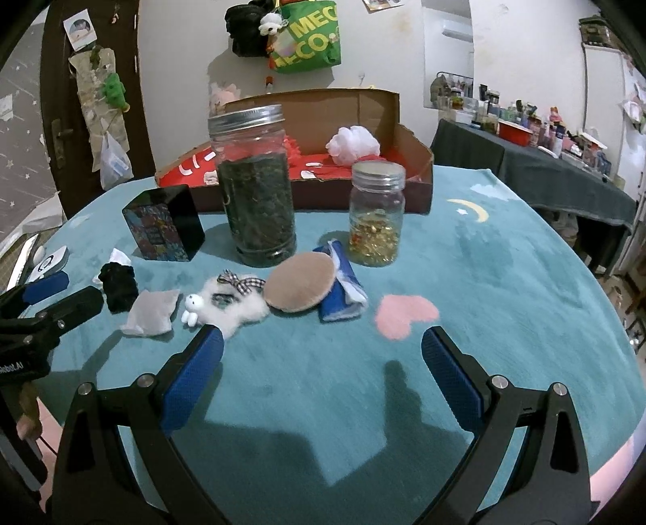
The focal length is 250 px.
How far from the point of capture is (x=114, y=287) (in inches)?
6.09

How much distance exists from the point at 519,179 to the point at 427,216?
0.65m

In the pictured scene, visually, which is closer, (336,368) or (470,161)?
(336,368)

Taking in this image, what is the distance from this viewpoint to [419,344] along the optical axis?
0.452ft

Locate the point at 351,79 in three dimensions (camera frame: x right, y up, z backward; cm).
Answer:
(15.5, 90.4, -102.4)

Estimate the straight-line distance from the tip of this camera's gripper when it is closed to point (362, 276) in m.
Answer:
0.07

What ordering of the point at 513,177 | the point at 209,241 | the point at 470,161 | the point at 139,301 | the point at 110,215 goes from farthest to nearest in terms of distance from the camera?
the point at 470,161
the point at 513,177
the point at 110,215
the point at 209,241
the point at 139,301

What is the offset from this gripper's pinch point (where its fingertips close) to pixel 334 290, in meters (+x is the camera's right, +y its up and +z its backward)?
(0.008, 0.015, -0.031)

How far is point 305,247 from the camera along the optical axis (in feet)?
0.74

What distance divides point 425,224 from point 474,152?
2.536 ft

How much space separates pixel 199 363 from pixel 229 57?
150.8 cm

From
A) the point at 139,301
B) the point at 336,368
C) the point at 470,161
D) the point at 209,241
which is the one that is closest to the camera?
the point at 336,368

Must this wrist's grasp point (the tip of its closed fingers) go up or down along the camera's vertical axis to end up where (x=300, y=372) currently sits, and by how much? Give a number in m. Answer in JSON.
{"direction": "down", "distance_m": 0.028}

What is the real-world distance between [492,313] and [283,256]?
0.17 meters

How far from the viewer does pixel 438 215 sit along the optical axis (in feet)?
0.88

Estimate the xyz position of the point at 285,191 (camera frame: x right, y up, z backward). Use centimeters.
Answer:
(-2.7, 5.1, -18.5)

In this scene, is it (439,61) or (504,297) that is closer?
(504,297)

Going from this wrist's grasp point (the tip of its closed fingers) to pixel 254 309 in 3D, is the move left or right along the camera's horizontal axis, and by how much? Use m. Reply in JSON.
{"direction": "left", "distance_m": 0.045}

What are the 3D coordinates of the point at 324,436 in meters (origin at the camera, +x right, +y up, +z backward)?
(0.002, -0.087, -0.099)

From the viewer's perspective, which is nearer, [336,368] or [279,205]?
[336,368]

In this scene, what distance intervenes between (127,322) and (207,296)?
7.3 cm

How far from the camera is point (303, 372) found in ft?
0.42

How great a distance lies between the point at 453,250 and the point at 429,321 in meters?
0.10

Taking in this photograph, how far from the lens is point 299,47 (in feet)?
2.63

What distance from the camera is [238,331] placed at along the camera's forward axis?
153 mm

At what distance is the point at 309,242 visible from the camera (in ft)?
0.76

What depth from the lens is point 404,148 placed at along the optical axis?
0.35m
